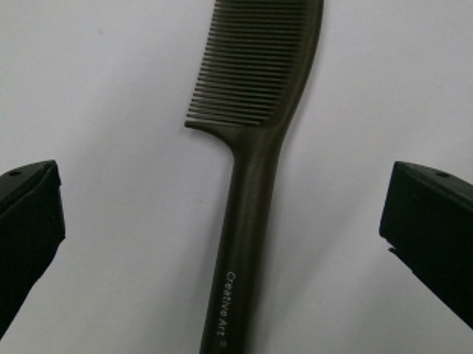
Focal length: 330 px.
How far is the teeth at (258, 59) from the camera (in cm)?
15.9
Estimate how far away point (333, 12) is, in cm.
15.7
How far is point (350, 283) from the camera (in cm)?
14.3
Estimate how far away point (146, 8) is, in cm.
17.2
